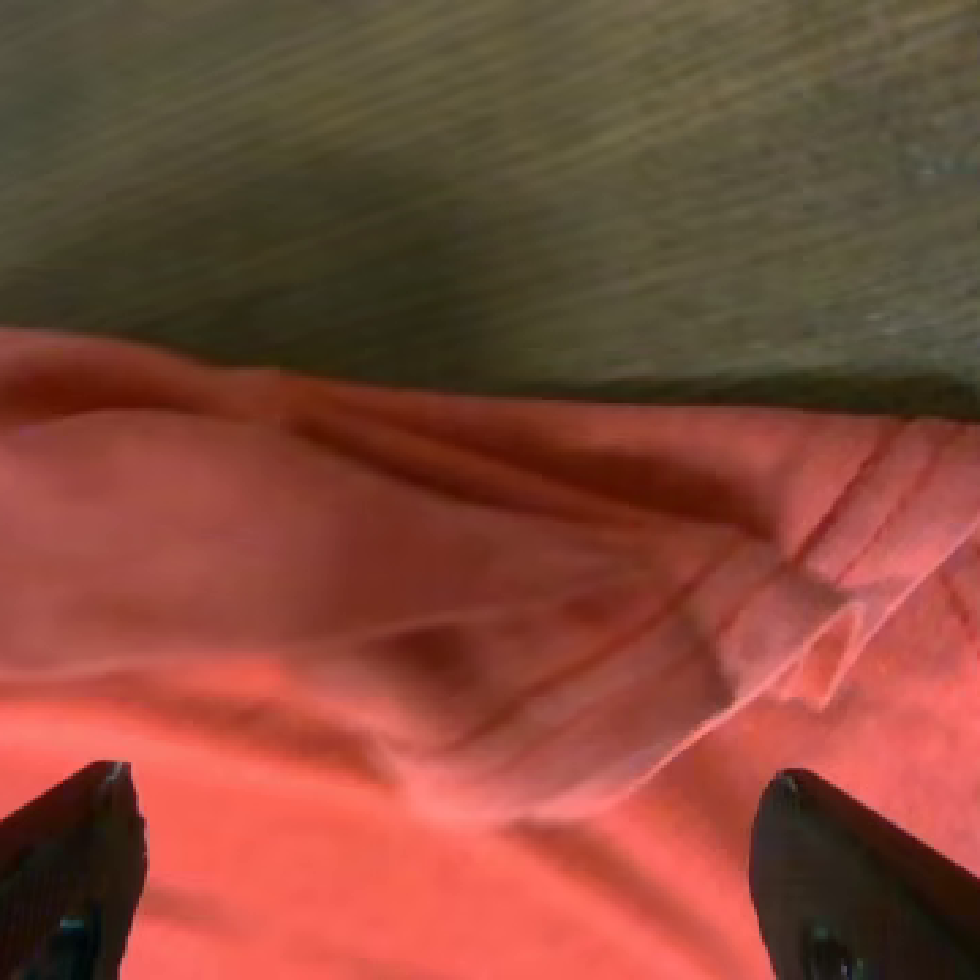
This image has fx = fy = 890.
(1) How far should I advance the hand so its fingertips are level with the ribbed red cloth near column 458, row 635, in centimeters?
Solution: about 4.3 cm
